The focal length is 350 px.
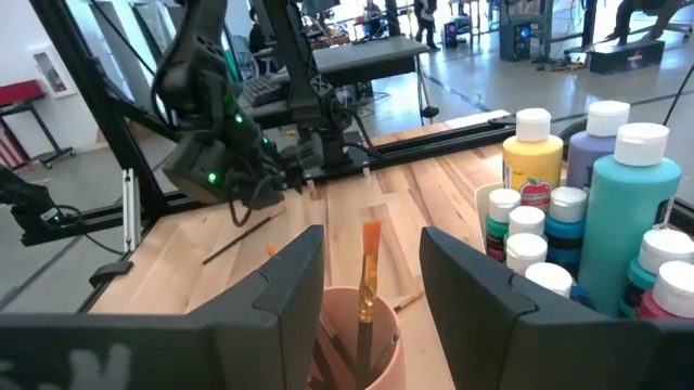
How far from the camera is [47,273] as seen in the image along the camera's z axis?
2.228 metres

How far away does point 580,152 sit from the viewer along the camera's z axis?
11.72 inches

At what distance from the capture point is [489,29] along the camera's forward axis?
204.35 inches

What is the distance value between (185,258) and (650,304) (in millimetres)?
538

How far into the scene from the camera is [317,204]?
0.600 metres

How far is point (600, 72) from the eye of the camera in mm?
3537

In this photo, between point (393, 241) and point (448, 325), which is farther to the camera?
point (393, 241)

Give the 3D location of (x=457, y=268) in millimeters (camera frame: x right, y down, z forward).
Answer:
(26, 16, 79)

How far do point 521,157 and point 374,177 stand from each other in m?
0.346

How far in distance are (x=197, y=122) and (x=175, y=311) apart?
23.3cm

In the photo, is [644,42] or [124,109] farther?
[644,42]

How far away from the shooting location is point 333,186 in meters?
0.646

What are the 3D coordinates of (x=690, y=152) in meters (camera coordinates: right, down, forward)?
(2.030, -0.263, 2.039)

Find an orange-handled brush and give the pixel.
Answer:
[370,270]

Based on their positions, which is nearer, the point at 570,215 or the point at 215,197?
the point at 570,215

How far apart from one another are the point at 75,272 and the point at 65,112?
321.3 cm

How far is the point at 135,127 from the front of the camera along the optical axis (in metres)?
0.644

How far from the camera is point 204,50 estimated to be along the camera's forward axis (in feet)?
1.284
